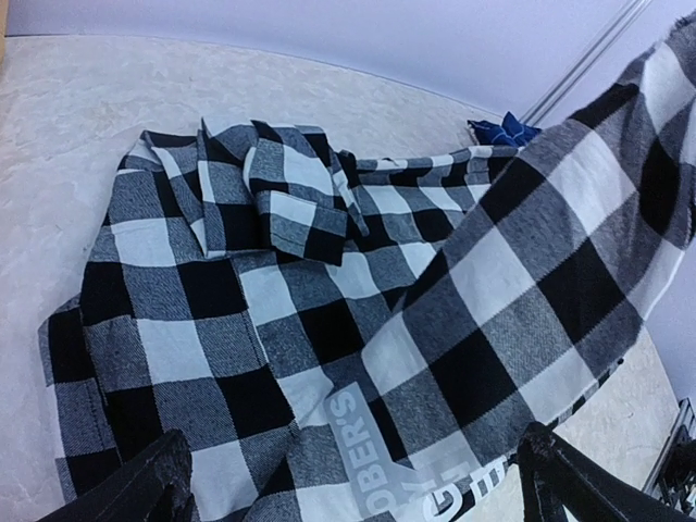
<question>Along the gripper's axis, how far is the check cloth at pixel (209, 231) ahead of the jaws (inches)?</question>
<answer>6.6 inches.</answer>
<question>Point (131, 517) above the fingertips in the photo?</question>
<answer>No.</answer>
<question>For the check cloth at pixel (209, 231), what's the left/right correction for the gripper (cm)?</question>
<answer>Left by 9.4 centimeters.</answer>
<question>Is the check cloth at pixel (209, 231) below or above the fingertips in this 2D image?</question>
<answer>Above.</answer>
